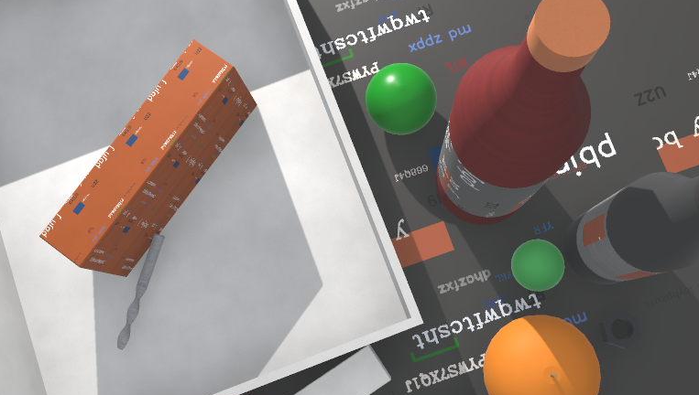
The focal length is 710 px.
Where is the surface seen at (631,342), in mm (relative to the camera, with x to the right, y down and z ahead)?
(213, 110, 537)

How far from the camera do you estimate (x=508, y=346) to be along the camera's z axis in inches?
19.46

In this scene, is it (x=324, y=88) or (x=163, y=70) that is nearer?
(x=324, y=88)

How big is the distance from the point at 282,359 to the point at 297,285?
0.06m

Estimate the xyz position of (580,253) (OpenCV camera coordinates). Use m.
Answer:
(0.170, 0.041, 0.524)

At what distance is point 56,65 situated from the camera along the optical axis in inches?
24.40

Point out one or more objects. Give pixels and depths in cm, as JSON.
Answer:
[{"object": "block", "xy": [341, 387], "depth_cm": 52.4}, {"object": "ball", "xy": [538, 265], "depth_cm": 52.7}]

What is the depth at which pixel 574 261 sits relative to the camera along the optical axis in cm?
54.6

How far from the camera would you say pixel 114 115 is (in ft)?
2.00

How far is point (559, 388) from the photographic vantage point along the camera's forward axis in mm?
476

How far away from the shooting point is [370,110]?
55.8 cm

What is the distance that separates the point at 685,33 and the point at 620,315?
0.803 feet

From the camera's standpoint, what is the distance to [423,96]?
0.55 meters

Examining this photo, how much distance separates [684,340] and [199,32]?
469 millimetres

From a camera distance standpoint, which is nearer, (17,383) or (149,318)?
(17,383)

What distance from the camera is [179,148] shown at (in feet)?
1.70

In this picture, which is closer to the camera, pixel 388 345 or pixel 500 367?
pixel 500 367

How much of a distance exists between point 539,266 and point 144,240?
1.003 feet
